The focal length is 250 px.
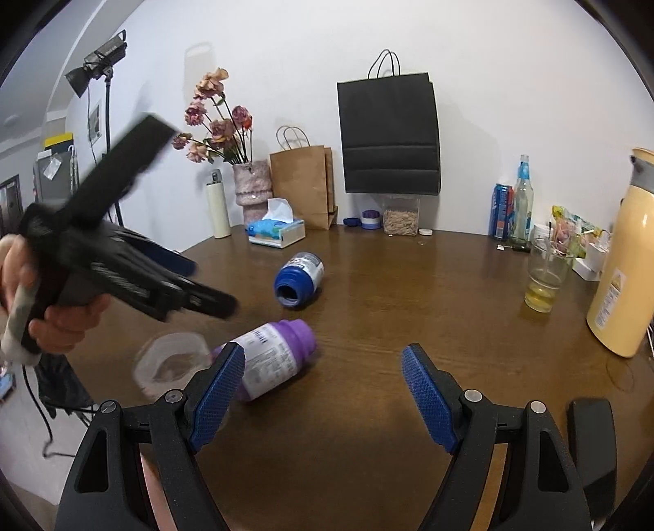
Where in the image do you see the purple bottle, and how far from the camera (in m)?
(274, 360), 0.222 m

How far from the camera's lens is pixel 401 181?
0.576 m

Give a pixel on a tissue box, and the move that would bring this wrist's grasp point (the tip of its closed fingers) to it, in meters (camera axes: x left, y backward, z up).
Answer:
[276, 230], offset (0.121, -0.497, 0.154)

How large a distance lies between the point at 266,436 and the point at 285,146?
0.823 m

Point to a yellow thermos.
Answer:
(623, 261)

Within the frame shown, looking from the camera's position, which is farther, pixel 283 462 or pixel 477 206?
pixel 477 206

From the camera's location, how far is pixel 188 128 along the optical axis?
0.856m

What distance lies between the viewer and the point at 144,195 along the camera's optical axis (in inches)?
45.35

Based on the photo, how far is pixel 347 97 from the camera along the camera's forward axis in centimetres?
53.5

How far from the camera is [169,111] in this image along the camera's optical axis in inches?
33.14

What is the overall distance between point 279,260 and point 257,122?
0.562m

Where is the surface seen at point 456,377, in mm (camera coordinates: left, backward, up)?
(-146, -231, -110)

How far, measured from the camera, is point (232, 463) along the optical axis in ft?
0.539

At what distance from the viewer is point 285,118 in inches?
28.11

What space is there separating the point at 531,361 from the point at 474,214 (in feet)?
1.837

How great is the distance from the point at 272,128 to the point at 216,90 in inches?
11.49

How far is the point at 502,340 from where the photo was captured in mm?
265

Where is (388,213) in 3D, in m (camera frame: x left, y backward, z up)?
(-0.182, -0.662, 0.174)

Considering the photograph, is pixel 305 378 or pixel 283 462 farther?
pixel 305 378

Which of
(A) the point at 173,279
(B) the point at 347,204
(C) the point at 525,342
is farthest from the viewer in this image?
(B) the point at 347,204
